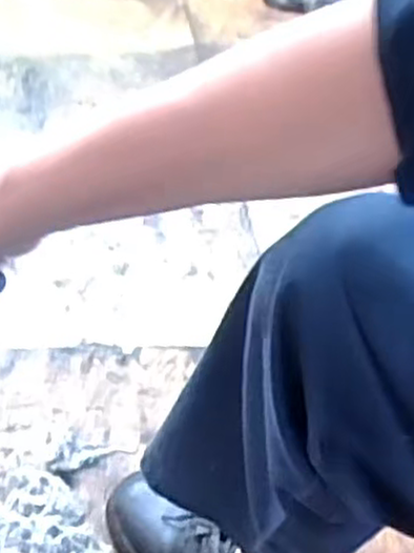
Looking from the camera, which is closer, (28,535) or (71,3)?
(28,535)

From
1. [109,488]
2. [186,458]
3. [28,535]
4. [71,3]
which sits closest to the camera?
[186,458]

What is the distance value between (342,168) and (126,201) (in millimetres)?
104

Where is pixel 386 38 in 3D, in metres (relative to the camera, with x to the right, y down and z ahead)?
(0.068, -0.091, 0.306)

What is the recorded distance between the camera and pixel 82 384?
924 mm

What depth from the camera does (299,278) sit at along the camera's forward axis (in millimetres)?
417

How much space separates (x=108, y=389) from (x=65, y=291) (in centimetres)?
16.9

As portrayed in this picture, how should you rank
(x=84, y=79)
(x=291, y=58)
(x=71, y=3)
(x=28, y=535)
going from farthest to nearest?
(x=71, y=3) → (x=84, y=79) → (x=28, y=535) → (x=291, y=58)

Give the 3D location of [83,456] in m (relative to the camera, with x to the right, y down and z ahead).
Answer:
(-0.134, 0.196, 0.857)

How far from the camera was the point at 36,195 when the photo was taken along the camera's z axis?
377 millimetres

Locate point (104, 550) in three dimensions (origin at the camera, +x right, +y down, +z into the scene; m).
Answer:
(-0.101, 0.268, 0.773)

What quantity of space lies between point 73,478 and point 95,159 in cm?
55.4

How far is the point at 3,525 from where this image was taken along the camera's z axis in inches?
29.29

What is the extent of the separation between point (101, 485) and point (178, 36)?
1.014 m

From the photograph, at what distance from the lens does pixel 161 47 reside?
1.528 meters

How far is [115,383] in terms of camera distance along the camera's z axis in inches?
36.66

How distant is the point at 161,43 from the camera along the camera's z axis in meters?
1.542

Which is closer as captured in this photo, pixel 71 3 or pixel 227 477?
pixel 227 477

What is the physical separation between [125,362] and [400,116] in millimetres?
676

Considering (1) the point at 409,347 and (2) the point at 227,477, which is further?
(2) the point at 227,477

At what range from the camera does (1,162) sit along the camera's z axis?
4.185 ft

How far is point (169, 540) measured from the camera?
748 mm

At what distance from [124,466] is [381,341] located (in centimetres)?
51.5
